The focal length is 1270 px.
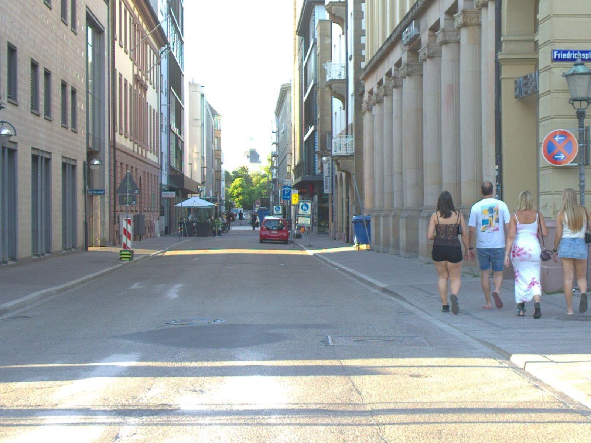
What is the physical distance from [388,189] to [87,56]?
12441 mm

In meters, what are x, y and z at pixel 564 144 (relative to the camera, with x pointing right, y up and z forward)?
(4.38, 1.24, 20.59)

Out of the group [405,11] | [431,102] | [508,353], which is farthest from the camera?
[405,11]

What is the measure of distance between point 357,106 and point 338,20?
38.5 feet

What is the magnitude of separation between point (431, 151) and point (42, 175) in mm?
11736

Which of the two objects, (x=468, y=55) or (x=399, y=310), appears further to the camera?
(x=468, y=55)

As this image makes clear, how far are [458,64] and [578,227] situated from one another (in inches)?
597

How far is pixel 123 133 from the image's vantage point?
5863 centimetres

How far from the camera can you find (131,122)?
63.1 meters

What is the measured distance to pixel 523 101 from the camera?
972 inches

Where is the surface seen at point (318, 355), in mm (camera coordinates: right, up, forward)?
(233, -1336, 12704)

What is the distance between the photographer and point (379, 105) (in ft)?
171

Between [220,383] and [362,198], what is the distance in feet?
169

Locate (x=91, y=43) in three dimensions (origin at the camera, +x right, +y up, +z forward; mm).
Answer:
(-7755, 6719, 47958)

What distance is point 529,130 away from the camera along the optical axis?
81.0 ft

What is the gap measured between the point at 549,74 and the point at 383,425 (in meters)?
15.2

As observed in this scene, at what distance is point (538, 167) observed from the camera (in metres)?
24.7

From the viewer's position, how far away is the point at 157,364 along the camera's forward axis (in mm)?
11919

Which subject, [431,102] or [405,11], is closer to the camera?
[431,102]

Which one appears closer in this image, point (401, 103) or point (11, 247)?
point (11, 247)

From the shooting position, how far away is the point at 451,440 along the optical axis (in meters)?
8.07

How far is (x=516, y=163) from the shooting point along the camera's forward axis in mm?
24710

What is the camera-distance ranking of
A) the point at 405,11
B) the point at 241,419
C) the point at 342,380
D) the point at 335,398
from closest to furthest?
the point at 241,419 < the point at 335,398 < the point at 342,380 < the point at 405,11
